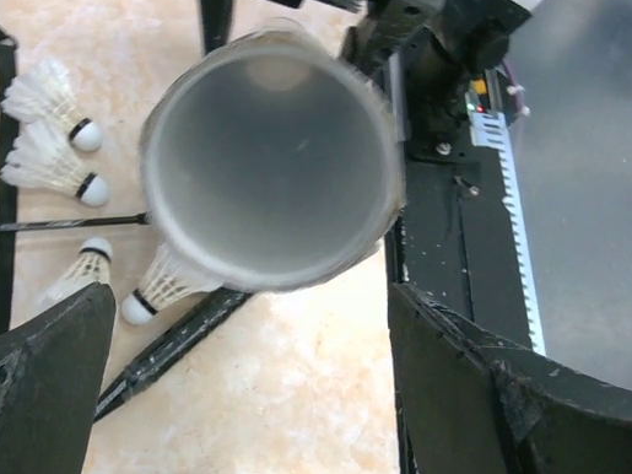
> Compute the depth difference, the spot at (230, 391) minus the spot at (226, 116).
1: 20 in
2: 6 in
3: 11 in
3
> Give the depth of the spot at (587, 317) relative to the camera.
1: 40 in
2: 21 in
2
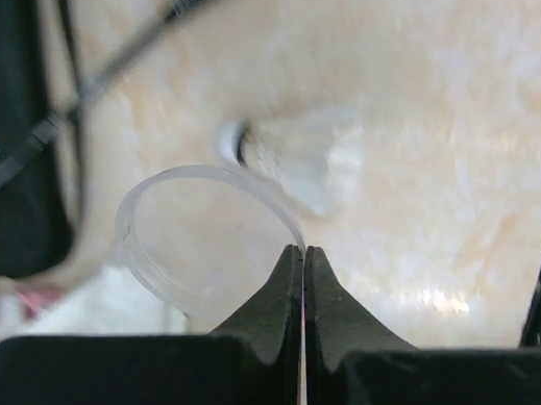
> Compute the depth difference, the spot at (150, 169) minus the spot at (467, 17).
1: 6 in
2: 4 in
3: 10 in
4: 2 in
4
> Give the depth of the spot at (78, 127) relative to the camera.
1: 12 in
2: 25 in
1
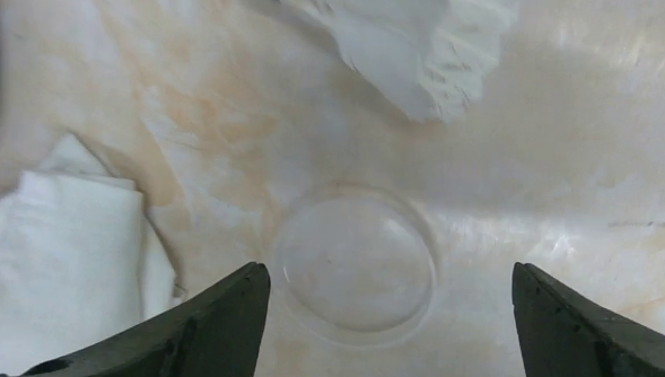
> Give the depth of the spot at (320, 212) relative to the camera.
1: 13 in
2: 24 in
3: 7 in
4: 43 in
3
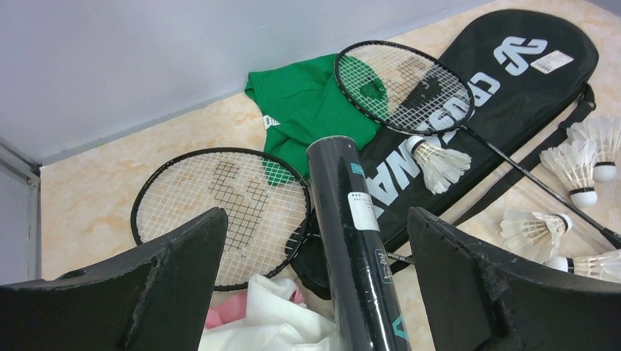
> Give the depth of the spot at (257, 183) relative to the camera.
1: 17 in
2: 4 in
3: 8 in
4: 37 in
1
